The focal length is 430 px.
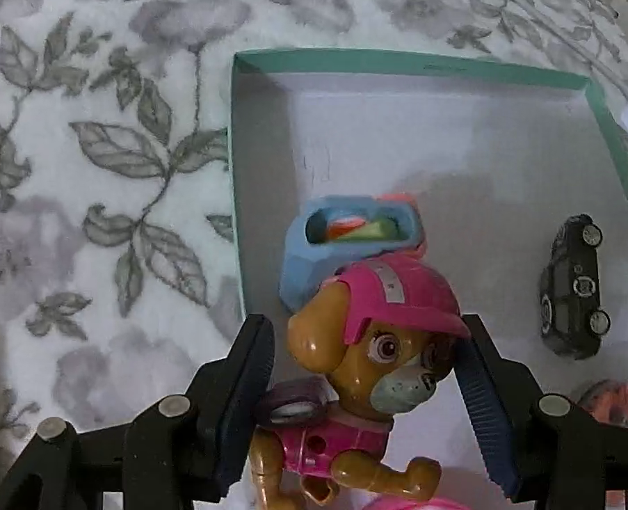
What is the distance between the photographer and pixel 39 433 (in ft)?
0.23

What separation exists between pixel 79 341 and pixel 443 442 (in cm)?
16.5

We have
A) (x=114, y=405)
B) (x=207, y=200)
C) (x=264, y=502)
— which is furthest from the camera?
(x=207, y=200)

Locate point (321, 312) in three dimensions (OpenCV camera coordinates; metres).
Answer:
(0.002, 0.014, 0.101)

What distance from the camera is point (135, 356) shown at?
0.17 meters

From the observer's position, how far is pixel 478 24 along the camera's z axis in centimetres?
25.9

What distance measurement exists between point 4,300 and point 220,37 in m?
0.18

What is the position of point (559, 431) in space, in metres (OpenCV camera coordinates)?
(0.046, 0.035, 0.067)

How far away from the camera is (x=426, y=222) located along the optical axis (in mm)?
203

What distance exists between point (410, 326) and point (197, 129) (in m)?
0.15

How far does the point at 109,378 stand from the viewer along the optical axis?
0.533 ft

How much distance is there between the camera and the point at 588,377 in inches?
7.59

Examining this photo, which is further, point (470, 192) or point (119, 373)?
point (470, 192)

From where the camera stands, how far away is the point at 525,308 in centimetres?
19.9

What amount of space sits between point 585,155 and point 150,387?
0.29m

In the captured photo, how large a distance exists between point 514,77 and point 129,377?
26.1cm

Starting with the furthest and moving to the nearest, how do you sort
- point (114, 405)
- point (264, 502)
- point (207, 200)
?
point (207, 200) → point (114, 405) → point (264, 502)

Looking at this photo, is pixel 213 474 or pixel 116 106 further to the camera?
pixel 116 106

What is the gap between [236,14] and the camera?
0.22 metres

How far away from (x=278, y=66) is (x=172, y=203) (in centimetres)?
8.3

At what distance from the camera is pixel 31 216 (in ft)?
0.57

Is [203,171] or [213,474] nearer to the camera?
[213,474]

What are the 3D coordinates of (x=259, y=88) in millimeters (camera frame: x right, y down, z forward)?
(-29, -82, 201)
